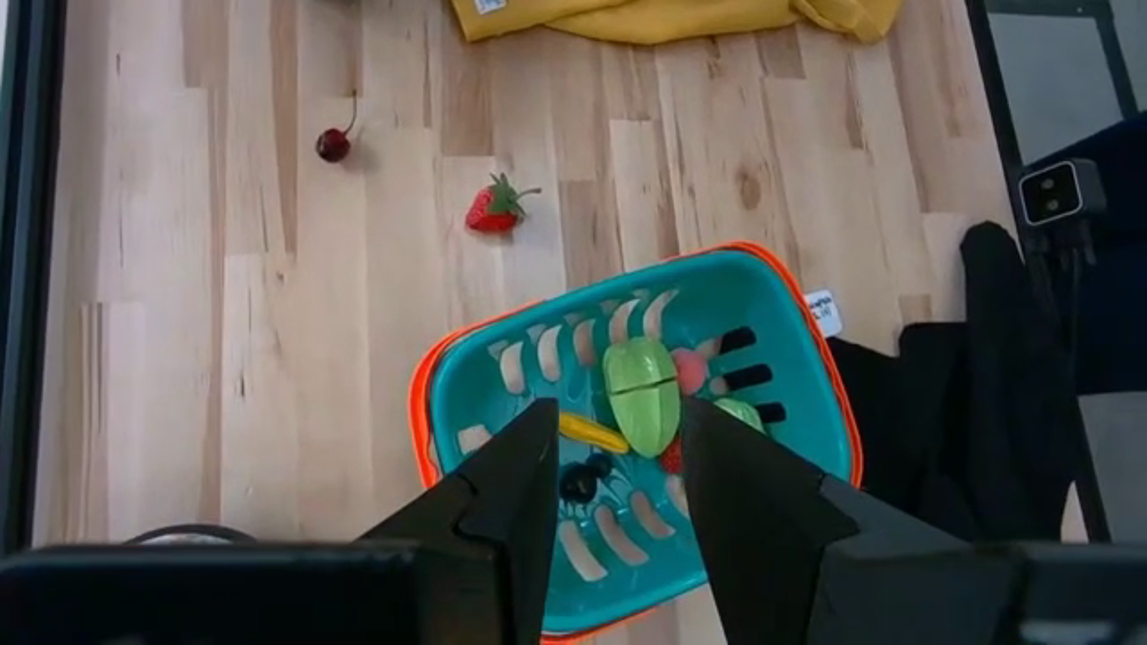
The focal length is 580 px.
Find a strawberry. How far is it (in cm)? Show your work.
Position in the image: (495, 214)
Edge pixels: (479, 192), (520, 219)
Apparent span = √((520 − 479)² + (219 − 192)²) = 49 px
True span ≈ 3.3 cm
Depth = focal length × true span / apparent span = 580 × 3.3 / 49 = 39.1 cm
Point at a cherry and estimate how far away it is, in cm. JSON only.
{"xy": [332, 146], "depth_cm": 38.4}
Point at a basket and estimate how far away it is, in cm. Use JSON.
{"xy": [524, 357], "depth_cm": 39.1}
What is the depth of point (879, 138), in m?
0.493
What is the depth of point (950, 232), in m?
0.490
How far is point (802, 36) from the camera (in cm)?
49.8
